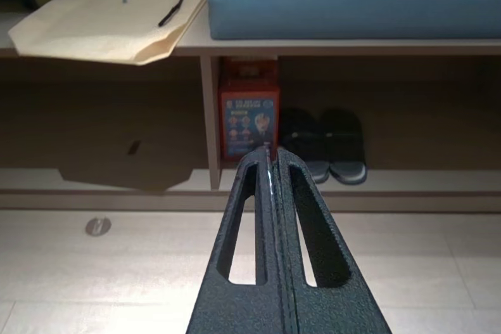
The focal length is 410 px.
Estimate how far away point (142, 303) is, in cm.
82.8
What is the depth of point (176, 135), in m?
1.098
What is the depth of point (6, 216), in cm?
100.0
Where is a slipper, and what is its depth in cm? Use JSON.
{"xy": [342, 129], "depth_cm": 105.7}
